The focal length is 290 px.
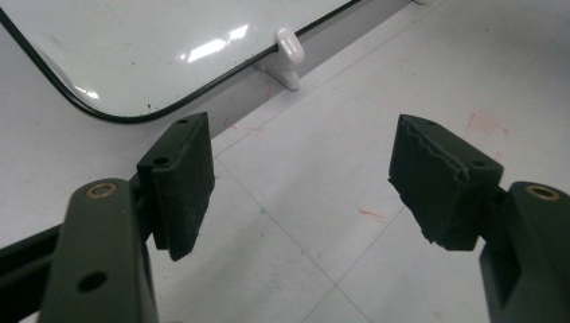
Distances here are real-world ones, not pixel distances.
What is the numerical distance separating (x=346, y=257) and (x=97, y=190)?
0.110 metres

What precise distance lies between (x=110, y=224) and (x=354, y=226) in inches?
4.54

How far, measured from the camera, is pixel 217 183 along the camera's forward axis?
6.17 inches

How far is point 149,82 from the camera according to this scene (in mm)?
137

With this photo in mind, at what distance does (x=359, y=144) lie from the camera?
17.9cm

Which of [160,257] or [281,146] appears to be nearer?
[160,257]

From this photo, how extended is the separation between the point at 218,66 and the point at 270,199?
0.249 feet

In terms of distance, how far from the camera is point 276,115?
0.185 meters

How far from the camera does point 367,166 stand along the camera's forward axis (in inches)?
6.73

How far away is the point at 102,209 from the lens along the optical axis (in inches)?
2.75

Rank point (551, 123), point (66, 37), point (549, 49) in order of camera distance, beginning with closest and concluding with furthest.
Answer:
point (66, 37), point (551, 123), point (549, 49)

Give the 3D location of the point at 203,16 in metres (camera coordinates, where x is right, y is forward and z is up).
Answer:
(-0.042, 0.150, 0.075)

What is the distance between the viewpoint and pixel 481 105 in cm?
20.6

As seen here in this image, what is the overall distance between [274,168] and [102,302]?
120 mm

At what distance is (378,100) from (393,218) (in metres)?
0.085

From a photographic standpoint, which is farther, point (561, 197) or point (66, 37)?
point (66, 37)

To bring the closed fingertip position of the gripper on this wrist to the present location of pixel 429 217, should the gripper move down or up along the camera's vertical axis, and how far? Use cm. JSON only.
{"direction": "down", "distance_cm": 2.2}

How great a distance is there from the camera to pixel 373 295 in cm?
13.4

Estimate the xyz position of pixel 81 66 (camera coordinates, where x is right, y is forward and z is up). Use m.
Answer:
(-0.087, 0.123, 0.040)

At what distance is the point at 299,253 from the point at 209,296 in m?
0.045

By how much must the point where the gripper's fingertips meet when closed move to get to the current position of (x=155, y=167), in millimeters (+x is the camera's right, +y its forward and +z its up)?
(-39, -31, -6)

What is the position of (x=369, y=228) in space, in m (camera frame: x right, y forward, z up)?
(0.044, 0.151, -0.034)

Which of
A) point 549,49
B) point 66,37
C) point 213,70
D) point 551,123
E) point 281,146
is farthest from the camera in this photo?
point 549,49

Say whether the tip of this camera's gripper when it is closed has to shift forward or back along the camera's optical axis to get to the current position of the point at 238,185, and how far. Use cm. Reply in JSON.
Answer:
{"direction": "forward", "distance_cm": 5.0}

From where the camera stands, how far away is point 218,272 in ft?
0.438

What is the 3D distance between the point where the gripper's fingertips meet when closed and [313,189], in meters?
0.057

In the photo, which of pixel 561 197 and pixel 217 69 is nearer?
pixel 561 197
